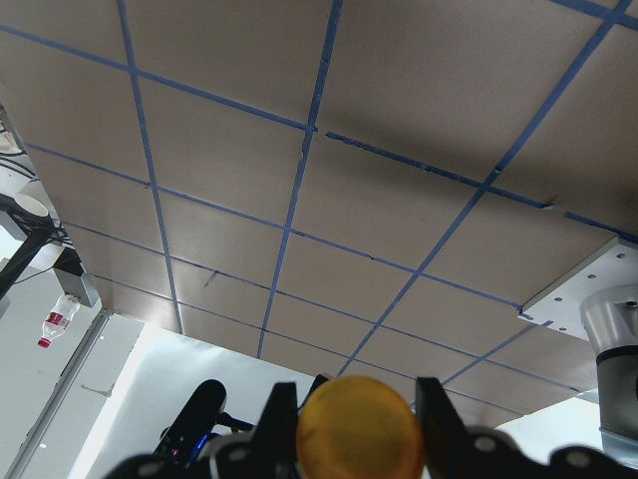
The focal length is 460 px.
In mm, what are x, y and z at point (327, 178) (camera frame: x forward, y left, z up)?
(667, -9, 88)

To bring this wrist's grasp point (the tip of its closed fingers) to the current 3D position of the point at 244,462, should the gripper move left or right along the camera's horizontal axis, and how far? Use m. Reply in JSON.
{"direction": "left", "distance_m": 0.029}

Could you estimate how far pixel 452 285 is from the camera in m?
0.812

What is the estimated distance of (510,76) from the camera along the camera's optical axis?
18.63 inches

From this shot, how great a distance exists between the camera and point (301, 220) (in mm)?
766

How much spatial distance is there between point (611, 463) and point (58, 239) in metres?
1.300

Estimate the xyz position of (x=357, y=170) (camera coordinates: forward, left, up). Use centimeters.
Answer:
(63.8, -5.0, 9.6)

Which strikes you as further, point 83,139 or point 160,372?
point 160,372

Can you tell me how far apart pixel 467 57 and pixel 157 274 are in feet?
2.807

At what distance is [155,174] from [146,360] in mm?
1893

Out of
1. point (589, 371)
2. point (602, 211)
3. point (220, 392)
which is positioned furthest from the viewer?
point (589, 371)

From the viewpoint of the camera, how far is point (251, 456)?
0.110 m

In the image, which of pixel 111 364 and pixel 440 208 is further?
pixel 111 364

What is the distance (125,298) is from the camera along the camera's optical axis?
1.266m

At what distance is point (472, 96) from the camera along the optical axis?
0.503 metres

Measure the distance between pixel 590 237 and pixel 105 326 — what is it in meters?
1.263

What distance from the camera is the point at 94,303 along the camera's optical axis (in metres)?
1.383

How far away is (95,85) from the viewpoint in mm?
633

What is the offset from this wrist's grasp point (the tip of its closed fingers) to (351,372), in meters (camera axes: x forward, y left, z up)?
(1.118, -0.072, -0.309)

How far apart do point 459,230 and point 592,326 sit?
25.3 cm

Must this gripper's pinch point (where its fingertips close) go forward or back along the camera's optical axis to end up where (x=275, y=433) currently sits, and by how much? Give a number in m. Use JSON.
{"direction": "back", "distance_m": 0.038}

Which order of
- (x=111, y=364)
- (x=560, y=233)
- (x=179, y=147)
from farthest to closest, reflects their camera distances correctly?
(x=111, y=364)
(x=179, y=147)
(x=560, y=233)

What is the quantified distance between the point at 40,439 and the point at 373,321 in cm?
90.9

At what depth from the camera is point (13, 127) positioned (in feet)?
2.485

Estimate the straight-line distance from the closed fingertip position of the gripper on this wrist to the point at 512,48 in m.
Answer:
0.416

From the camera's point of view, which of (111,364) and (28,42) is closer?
(28,42)

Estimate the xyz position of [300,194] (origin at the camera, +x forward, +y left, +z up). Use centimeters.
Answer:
(71.1, 3.2, 7.0)
